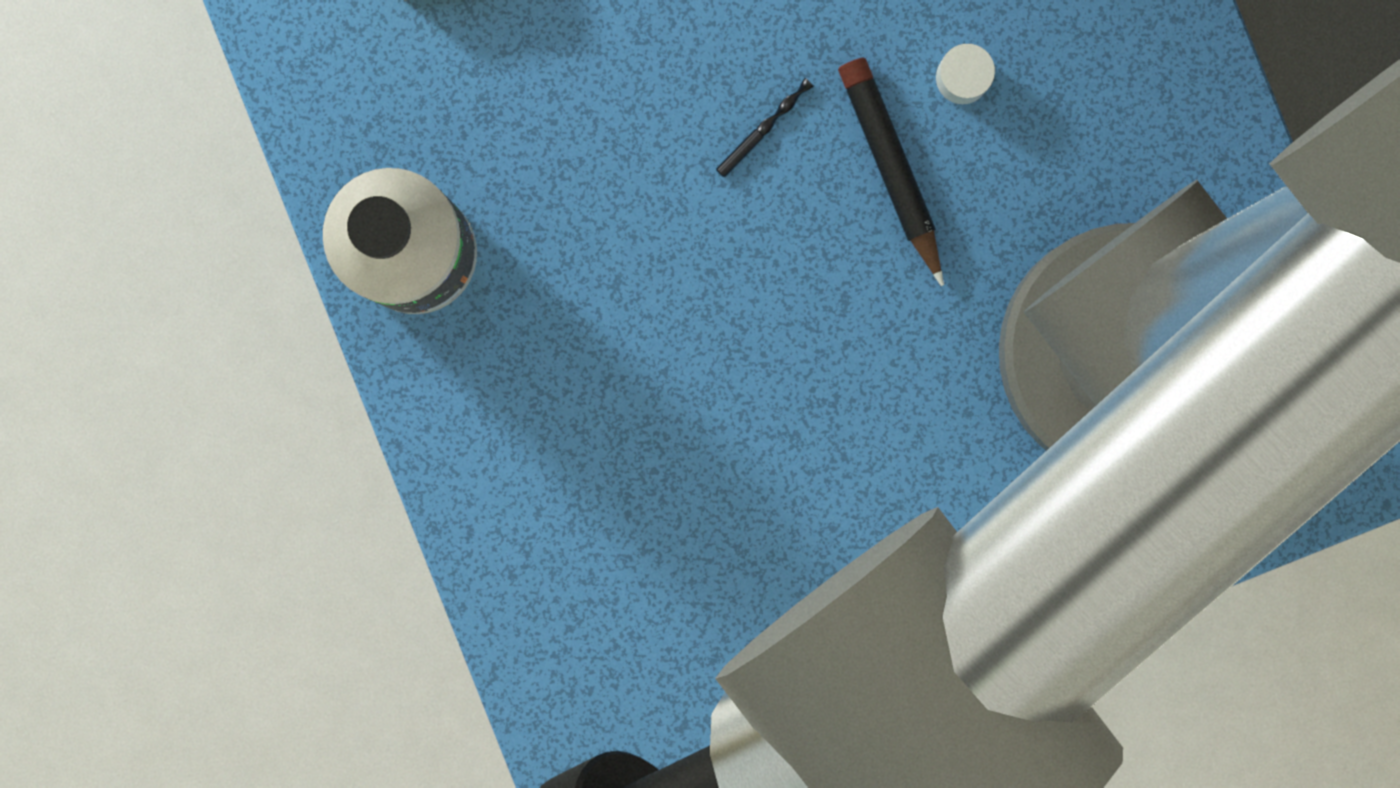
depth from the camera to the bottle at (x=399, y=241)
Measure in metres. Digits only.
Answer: 1.26
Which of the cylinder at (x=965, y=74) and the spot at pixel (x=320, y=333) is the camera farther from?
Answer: spot at pixel (x=320, y=333)
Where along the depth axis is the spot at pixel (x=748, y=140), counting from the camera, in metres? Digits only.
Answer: 1.42
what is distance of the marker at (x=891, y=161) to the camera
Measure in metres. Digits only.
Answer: 1.41
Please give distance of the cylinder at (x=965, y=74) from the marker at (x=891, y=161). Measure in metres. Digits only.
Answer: 0.06
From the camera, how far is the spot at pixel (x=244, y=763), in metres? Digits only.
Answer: 2.30
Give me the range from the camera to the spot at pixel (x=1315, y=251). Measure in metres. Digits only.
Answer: 0.88
